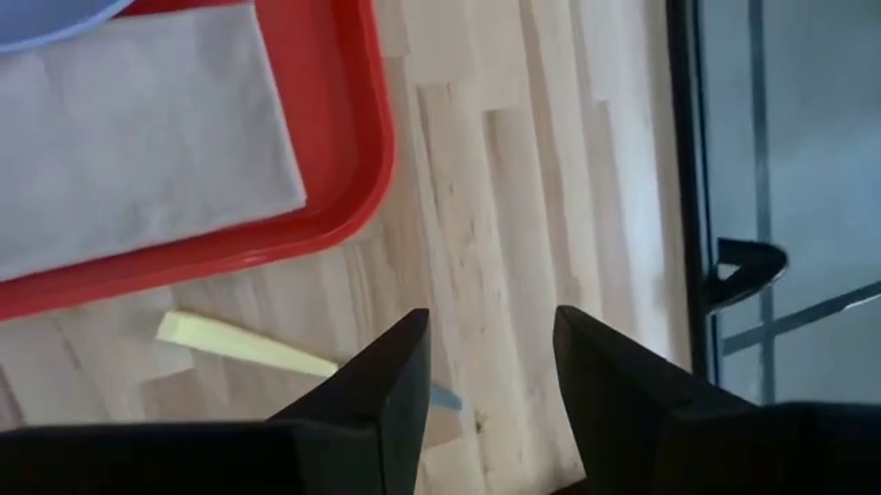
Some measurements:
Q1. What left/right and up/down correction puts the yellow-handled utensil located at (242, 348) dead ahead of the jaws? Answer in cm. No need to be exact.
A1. 14 cm left / 10 cm down

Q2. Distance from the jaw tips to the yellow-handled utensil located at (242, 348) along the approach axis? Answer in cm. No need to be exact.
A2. 14 cm

